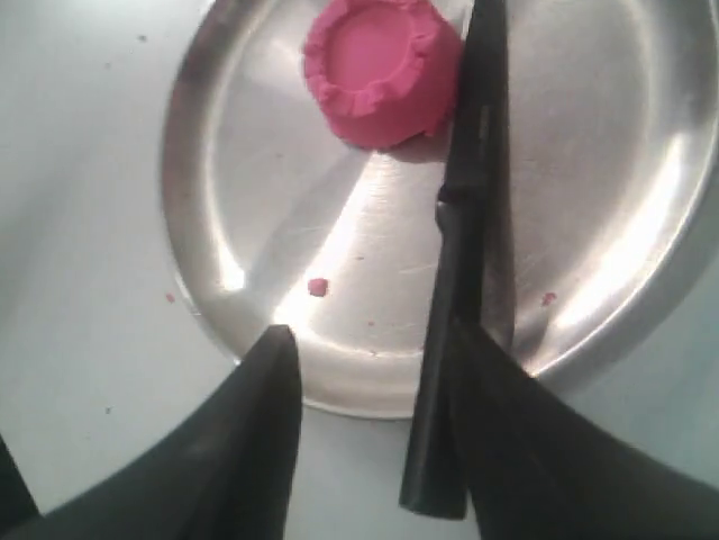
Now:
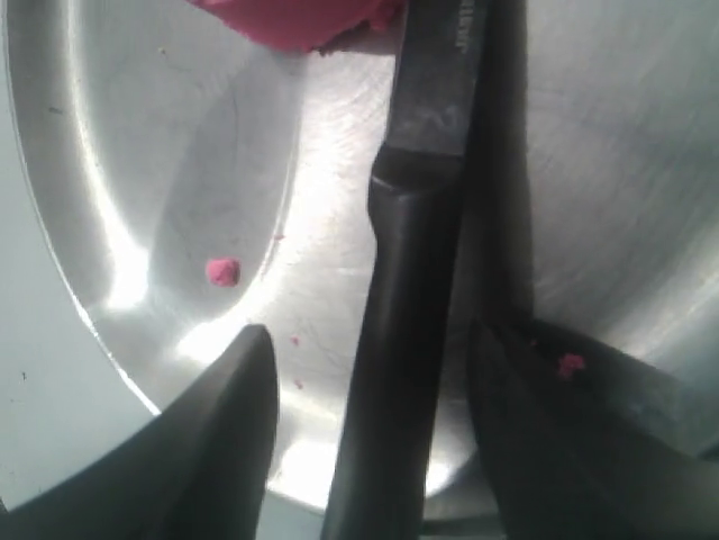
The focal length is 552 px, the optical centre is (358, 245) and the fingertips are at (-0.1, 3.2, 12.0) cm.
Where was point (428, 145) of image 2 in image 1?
[468, 182]
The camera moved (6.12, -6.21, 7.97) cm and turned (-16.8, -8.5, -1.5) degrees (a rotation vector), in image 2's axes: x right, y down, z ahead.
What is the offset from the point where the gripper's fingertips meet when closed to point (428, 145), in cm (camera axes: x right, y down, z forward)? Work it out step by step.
In image 1: (468, 182)
Lens distortion: small
Without the rotation = (468, 182) rotated by (16.8, 8.5, 1.5) degrees = (574, 4)
Disparity in x = 574 - 428 = 146 px
Pixels from centre = 574 - 358 = 216 px
Depth = (focal length × move right - pixels from centre × move ahead) / disparity = (552 × 6.12 - 216 × 7.97) / 146 = (3378.24 - 1721.52) / 146 = 1656.72 / 146 = 11.3 cm
Right of the camera = (x - centre x) × depth / focal length = (428 - 358) × 11.3 / 552 = 1.4 cm
Down from the camera = (y - centre y) × depth / focal length = (145 - 245) × 11.3 / 552 = -2.0 cm
Offset = (right, down, depth) - fingertips = (1.4, -2.0, 11.3) - (-0.1, 3.2, 12.0) = (1.5, -5.2, -0.7) cm
Would closing now pinch that exact spot? no
